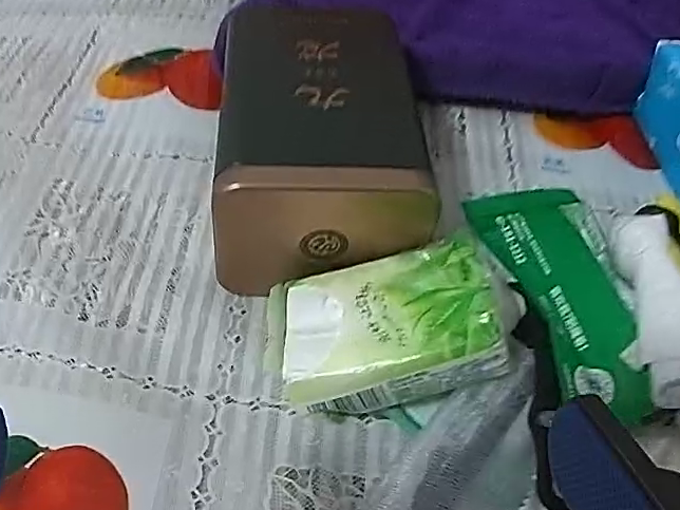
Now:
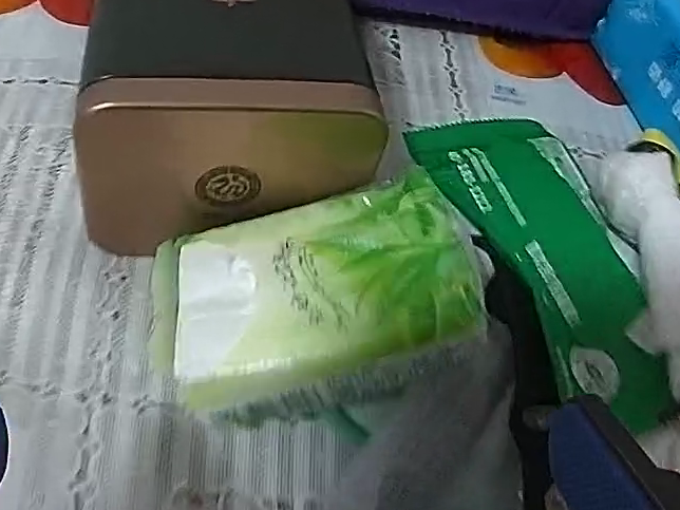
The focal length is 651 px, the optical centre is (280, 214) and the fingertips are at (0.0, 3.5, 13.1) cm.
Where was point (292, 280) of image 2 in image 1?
[368, 312]
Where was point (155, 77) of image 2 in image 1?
[270, 165]
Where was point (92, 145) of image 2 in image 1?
[224, 215]
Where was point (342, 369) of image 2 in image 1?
[401, 375]
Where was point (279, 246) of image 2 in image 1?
[360, 288]
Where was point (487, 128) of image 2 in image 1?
[530, 197]
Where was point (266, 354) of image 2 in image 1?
[347, 365]
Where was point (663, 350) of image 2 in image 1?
[647, 369]
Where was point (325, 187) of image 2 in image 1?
[395, 245]
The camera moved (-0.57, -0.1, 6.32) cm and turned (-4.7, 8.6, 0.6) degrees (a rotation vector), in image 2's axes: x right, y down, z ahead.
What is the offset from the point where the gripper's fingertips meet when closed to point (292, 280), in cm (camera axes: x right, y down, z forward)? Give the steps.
Same point in image 1: (368, 312)
Lens distortion: small
With the camera's turn undone = (368, 312) rotated by (4.7, -8.6, -0.6) degrees = (270, 257)
Shift in y = 257 − 280 = -23 px
Pixels from centre = 257 − 214 = 43 px
Depth = (focal length × move down − pixels from centre × move ahead) ÷ shift = (651 × (-0.1) − 43 × 6.32) ÷ (-23) = (-65.1 − 271.76) ÷ (-23) = -336.86 ÷ (-23) = 14.6 cm
Right of the camera = (x − centre x) × depth ÷ focal length = (292 − 280) × 14.6 ÷ 651 = 0.3 cm
Down from the camera = (y − centre y) × depth ÷ focal length = (280 − 214) × 14.6 ÷ 651 = 1.5 cm
Offset = (right, down, depth) − fingertips = (0.3, 1.5, 14.6) − (0.0, 3.5, 13.1) = (0.3, -2.0, 1.5) cm
If I closed now, would that point be between the fingertips? no
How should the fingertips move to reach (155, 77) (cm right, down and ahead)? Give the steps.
Same point in image 1: (270, 165)
Lens distortion: too large to triangulate
Depth by eye ≈ 15.6 cm
Right of the camera ≈ -3.1 cm
Down from the camera ≈ -3.4 cm
Offset = (right, down, depth) − fingertips = (-3.1, -3.4, 15.6) − (0.0, 3.5, 13.1) = (-3.1, -6.9, 2.5) cm
If I closed now, would that point be between the fingertips? no
